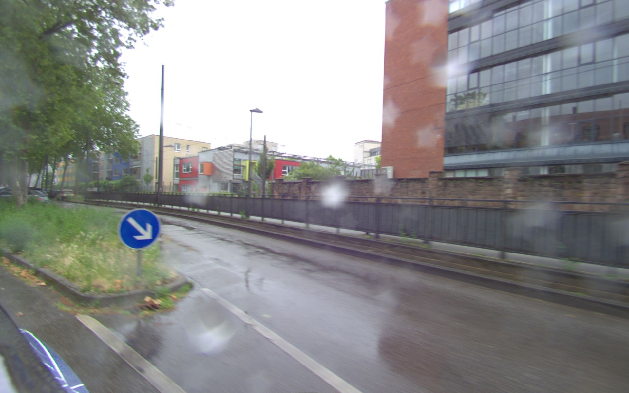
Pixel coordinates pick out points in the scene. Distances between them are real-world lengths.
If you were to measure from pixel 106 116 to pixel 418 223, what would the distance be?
46.3 metres

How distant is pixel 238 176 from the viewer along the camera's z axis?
46979 mm

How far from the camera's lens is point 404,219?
284 inches

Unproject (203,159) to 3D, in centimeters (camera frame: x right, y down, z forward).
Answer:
(-1519, -493, 4662)

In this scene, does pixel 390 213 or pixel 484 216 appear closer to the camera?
pixel 484 216

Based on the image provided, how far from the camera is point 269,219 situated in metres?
11.5

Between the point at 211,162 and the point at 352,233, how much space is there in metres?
41.9

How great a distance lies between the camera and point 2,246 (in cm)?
633

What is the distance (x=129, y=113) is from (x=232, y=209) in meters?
36.9

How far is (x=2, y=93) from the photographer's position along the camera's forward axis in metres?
13.4

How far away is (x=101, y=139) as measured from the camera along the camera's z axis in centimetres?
4662

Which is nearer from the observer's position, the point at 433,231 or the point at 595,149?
the point at 433,231

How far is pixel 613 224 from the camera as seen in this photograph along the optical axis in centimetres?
449

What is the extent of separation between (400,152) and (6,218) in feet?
79.3

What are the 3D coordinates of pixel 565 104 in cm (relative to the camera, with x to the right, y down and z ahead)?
(1644, -568, 2101)

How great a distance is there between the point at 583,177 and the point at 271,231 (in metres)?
11.7

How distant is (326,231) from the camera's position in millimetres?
9058

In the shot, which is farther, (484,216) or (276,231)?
(276,231)

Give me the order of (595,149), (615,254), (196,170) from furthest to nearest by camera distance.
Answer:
(196,170)
(595,149)
(615,254)

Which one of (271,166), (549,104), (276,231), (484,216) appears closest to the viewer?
(484,216)

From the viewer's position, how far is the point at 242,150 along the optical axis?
48.5 m

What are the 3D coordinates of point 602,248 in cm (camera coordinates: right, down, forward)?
(413, 73, 461)

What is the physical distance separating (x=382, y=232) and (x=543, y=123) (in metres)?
17.9
